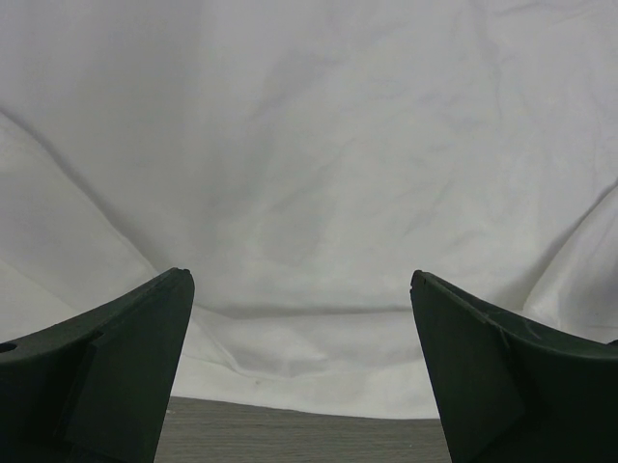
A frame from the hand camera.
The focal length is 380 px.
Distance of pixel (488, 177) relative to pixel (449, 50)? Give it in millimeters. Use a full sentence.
The real-world distance between pixel (449, 50) and pixel (488, 177) is approximately 95 mm.
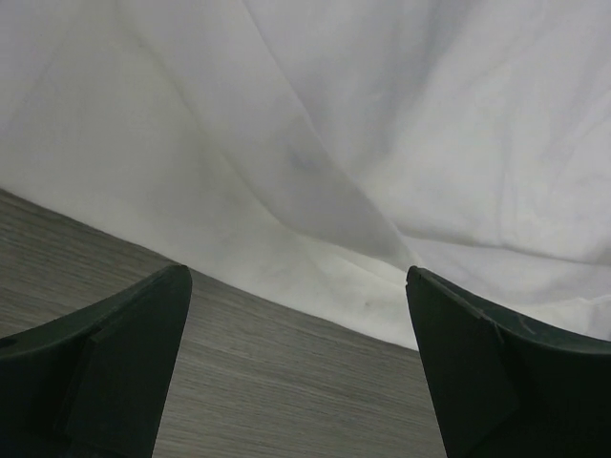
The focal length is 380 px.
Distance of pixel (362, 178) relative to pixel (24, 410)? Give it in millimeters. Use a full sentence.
The real-world distance between pixel (24, 410) and pixel (362, 178) is approximately 168 mm.
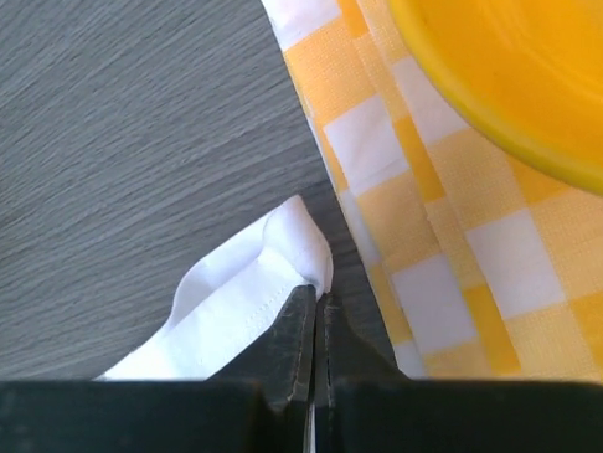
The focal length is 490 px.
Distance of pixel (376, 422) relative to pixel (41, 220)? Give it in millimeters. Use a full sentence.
The real-world distance between pixel (41, 220) and pixel (376, 422) is approximately 241 mm.
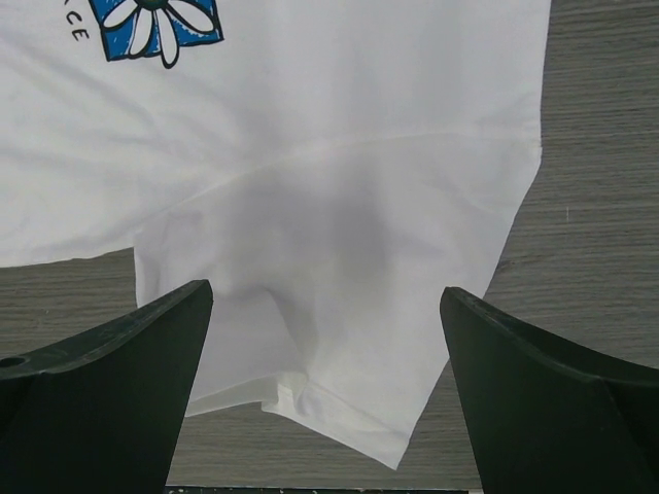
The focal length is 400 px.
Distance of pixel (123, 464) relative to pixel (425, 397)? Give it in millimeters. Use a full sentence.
The real-world distance between pixel (425, 397) and pixel (123, 464) is approximately 197 mm.
